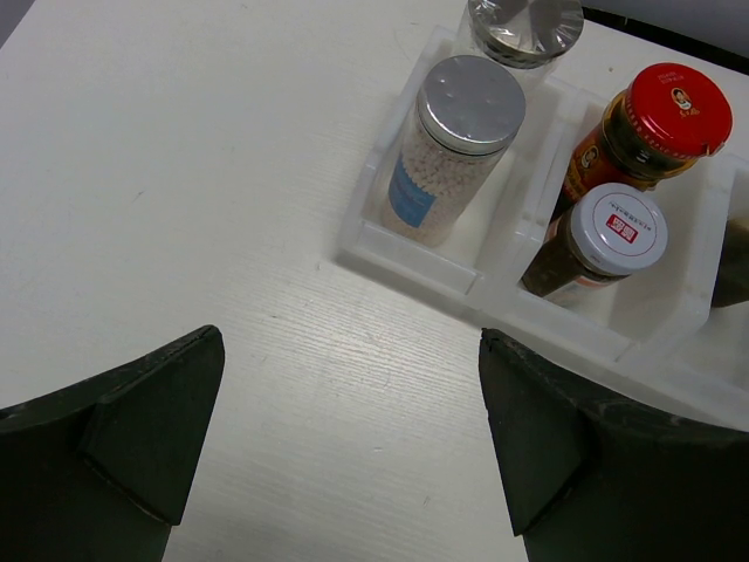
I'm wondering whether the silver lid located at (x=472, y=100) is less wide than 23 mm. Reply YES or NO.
NO
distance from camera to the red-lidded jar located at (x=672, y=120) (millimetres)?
270 mm
